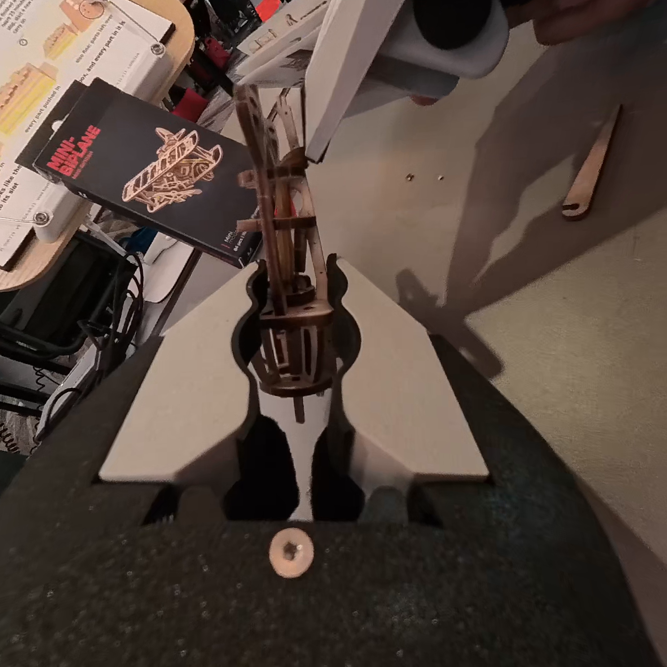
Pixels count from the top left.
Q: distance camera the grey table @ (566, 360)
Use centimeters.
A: Approx. 12.8 cm
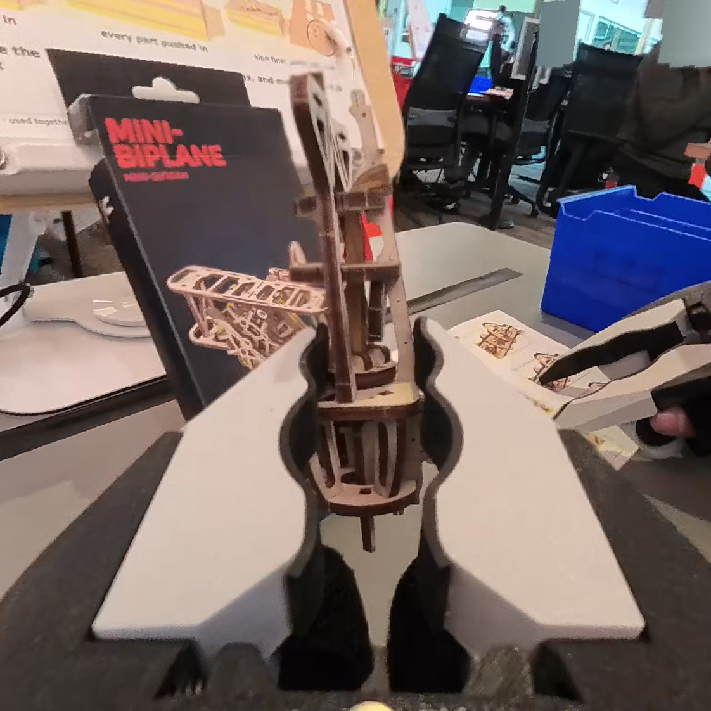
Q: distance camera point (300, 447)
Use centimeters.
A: Approx. 9.9 cm
